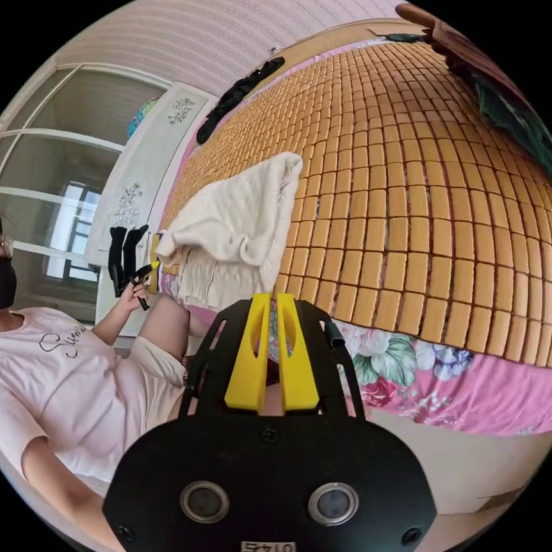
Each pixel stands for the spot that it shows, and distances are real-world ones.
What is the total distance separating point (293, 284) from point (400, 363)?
0.504 ft

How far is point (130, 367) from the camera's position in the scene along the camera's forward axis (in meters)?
0.324

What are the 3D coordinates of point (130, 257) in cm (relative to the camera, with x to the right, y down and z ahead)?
(-66.6, -10.0, 66.6)

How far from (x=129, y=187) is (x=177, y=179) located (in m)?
0.370

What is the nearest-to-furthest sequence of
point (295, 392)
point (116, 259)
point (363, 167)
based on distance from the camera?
point (295, 392) < point (363, 167) < point (116, 259)

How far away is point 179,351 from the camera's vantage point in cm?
52.1

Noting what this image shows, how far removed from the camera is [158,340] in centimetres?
47.4

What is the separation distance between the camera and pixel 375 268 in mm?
167

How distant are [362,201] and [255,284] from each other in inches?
7.26

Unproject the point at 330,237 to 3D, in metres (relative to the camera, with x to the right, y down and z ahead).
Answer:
(0.066, -0.047, 0.210)

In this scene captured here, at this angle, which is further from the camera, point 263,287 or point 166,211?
point 166,211

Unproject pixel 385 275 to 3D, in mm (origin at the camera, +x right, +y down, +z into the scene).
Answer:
(108, -2, 160)

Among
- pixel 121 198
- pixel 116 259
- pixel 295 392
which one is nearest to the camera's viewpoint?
pixel 295 392

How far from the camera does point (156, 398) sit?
0.298 meters

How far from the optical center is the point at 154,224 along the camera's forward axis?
3.643ft

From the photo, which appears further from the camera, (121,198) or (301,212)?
(121,198)

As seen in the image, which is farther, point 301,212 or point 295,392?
point 301,212

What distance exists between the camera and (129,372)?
0.998 feet

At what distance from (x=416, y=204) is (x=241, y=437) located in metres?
0.225

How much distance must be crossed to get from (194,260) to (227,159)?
35.3 centimetres

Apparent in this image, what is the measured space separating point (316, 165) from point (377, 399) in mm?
319

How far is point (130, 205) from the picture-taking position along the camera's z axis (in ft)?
3.218

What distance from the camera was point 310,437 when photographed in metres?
0.039
